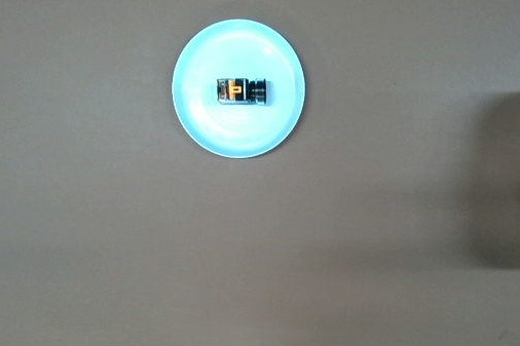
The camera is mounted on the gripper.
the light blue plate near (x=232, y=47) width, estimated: 18.5 cm
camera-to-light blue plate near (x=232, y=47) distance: 55.5 cm
